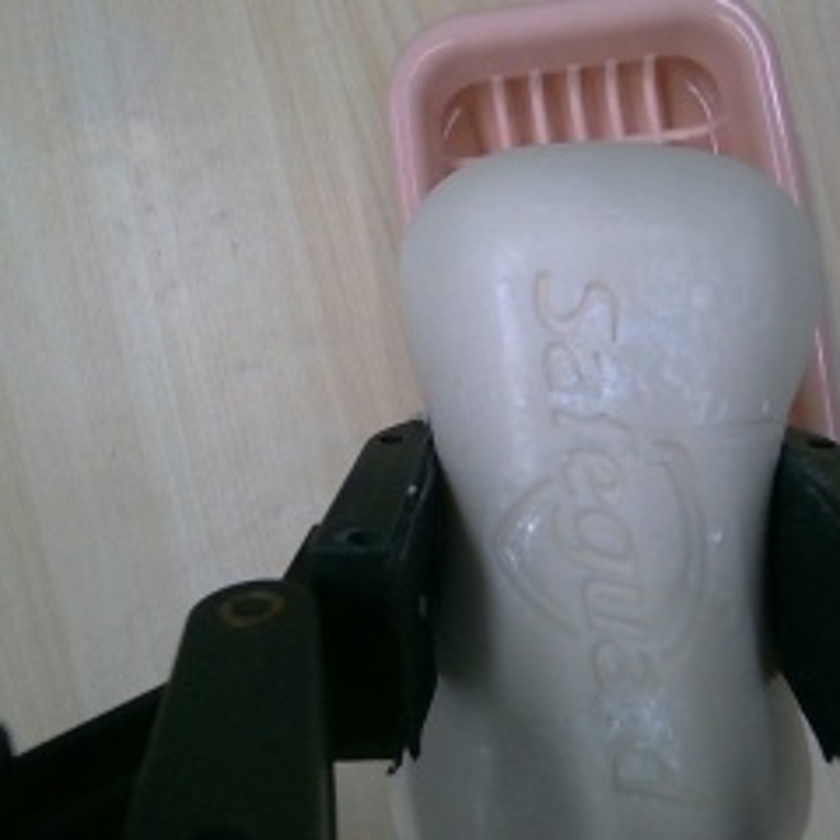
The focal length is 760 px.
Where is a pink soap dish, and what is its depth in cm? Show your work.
Position in the image: (631, 71)
Edges: (389, 113), (781, 99)
Size in the image = sqrt((781 - 389)**2 + (113 - 99)**2) = 392 px
True size ~ 8.3 cm
Distance from the camera = focal length * true size / size in the image = 760 * 8.3 / 392 = 16.1 cm
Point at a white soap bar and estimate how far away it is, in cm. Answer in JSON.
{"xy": [610, 264], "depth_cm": 6.8}
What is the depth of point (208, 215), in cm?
19.3
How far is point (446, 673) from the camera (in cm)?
7.5
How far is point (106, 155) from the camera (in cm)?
19.3
